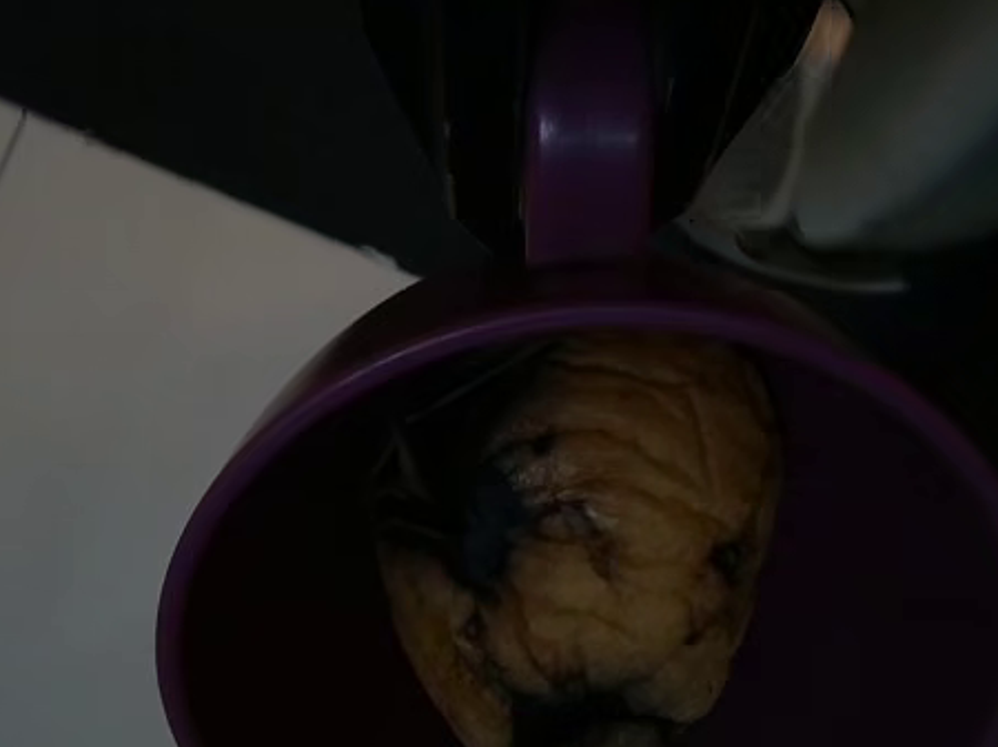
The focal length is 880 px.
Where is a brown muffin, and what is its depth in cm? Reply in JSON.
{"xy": [573, 557], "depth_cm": 10.2}
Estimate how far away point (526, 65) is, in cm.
7.7
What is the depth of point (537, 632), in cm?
10.4
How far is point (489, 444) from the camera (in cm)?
10.6
